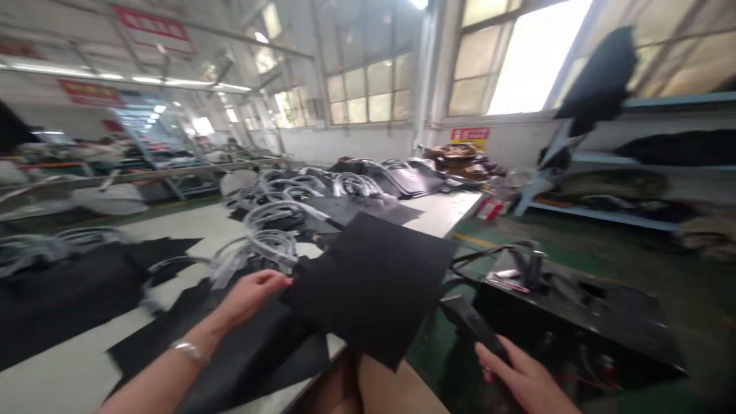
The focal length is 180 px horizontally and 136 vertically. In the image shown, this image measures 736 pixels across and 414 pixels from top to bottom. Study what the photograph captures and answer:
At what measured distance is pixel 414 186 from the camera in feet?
3.80

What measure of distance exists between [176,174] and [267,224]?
115.0 centimetres

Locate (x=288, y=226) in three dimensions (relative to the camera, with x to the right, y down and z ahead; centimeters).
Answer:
(-35.0, 9.9, 78.2)

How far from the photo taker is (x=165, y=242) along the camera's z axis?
76.7cm

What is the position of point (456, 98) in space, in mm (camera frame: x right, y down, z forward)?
(1087, -1869, 2274)

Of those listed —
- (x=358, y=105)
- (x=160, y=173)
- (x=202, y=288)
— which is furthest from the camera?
(x=358, y=105)

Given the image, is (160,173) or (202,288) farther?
(160,173)

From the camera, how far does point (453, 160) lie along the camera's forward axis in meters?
2.03

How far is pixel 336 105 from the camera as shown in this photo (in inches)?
155.26

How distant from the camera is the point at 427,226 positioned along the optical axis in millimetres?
792

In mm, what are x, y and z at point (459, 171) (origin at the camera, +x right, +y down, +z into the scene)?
(949, -541, 1906)

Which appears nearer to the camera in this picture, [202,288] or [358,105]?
[202,288]

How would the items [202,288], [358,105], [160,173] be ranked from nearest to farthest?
[202,288], [160,173], [358,105]

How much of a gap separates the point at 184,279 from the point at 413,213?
0.87m

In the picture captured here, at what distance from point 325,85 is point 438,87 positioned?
2733mm

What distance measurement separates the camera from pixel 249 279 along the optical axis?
1.133ft

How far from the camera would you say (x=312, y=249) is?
64.5 cm

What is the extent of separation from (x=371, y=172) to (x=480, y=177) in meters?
1.24

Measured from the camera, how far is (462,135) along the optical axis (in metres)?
2.68

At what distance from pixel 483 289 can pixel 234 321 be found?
0.74 metres

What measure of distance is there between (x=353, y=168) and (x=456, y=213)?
2.672 ft

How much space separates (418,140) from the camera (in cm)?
140.7
